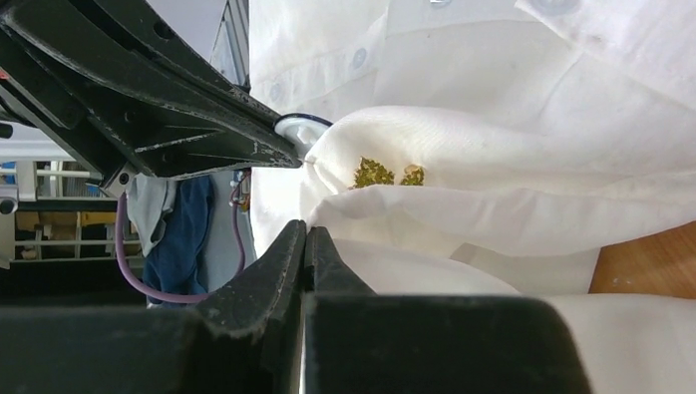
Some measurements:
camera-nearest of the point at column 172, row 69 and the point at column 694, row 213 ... The point at column 694, row 213
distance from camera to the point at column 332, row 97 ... 27 centimeters
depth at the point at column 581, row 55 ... 16 centimeters
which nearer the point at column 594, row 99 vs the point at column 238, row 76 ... The point at column 594, row 99
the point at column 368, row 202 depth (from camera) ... 15 centimeters
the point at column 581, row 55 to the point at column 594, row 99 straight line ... 2 centimeters
